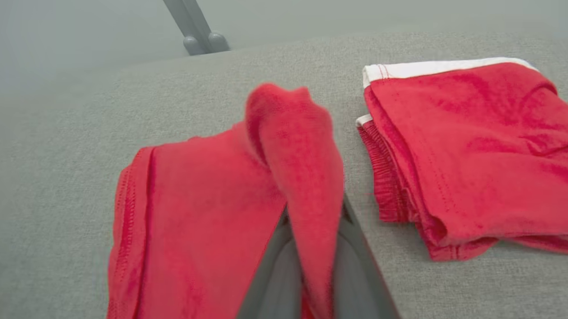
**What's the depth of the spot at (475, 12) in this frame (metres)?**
About 0.565 metres.

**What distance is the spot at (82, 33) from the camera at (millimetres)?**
About 729 millimetres.

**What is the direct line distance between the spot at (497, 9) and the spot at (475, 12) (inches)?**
About 1.8 inches.

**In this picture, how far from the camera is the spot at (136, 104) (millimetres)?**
About 353 millimetres.

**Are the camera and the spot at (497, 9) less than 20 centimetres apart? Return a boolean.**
False

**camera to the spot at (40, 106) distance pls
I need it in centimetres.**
About 41.6 centimetres.

